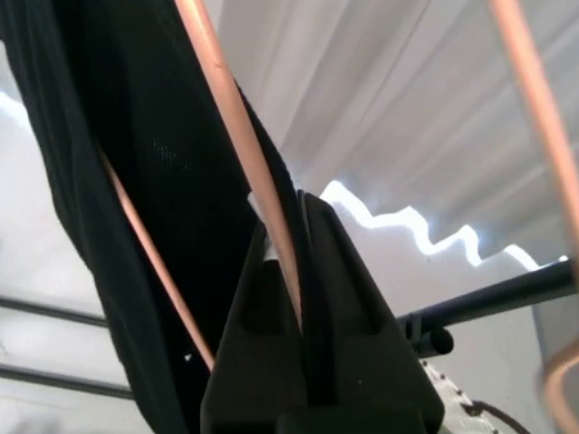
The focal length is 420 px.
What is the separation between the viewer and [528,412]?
1.218 meters

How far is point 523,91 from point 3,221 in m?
1.154

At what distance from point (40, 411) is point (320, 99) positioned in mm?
895

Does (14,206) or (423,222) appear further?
(423,222)

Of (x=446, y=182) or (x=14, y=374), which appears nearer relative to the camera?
(x=14, y=374)

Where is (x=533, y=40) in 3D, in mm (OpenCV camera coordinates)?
(396, -288, 703)

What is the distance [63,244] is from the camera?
3.230 feet

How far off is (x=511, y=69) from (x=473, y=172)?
344 millimetres

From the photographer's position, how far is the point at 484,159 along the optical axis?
3.336 feet

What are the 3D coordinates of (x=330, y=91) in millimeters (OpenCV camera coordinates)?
(85, -265, 891)

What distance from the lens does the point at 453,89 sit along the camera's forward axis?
85.2 cm

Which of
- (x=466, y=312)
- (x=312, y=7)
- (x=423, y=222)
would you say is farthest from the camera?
(x=423, y=222)

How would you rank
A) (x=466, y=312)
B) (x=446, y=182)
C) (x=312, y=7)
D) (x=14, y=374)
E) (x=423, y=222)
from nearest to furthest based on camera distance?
(x=466, y=312) < (x=312, y=7) < (x=14, y=374) < (x=446, y=182) < (x=423, y=222)

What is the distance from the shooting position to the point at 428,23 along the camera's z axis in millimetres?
727

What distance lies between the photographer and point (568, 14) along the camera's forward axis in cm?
68.1

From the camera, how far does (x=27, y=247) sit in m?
0.949

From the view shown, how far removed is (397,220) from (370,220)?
0.086 metres

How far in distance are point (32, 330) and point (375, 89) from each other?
91.2cm

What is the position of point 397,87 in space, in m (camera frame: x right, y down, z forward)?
(0.218, -0.263, 0.864)

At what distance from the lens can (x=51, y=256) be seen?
96.0 centimetres

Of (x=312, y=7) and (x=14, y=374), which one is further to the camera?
(x=14, y=374)

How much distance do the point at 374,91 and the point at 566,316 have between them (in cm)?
94.5

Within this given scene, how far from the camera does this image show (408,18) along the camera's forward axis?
2.371 ft
